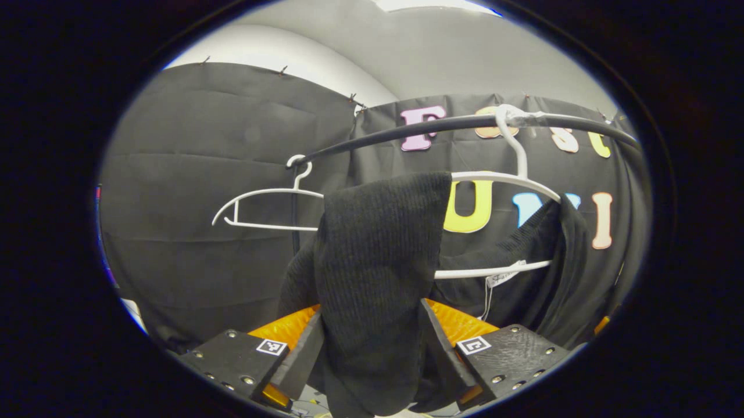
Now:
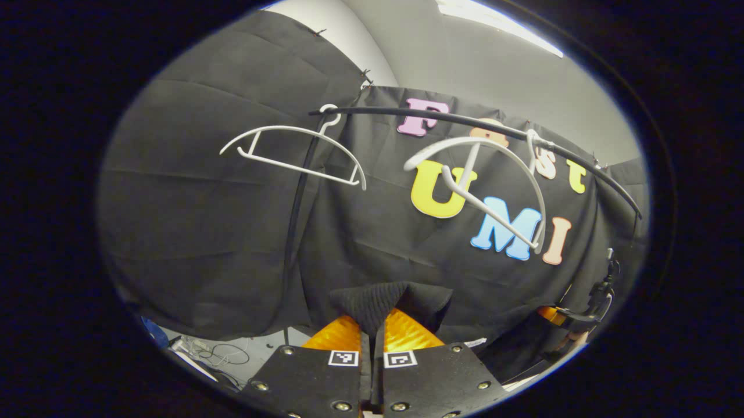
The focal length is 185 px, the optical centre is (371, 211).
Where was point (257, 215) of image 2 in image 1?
[286, 264]
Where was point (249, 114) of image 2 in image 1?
[248, 174]
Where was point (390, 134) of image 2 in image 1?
[396, 155]
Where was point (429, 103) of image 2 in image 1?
[424, 110]
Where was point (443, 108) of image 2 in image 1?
[439, 111]
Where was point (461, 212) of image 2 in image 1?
[491, 219]
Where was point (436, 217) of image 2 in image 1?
[467, 233]
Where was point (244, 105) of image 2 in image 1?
[240, 165]
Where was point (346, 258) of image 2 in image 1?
hidden
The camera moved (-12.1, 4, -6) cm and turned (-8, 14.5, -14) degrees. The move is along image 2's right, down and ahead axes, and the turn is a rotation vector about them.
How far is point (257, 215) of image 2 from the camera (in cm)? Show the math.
In image 1: (286, 264)
Lens distortion: too large to triangulate
Depth by eye ≈ 76.1 cm
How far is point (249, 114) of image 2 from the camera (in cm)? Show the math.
In image 1: (248, 174)
Lens distortion: too large to triangulate
Depth by eye ≈ 56.7 cm
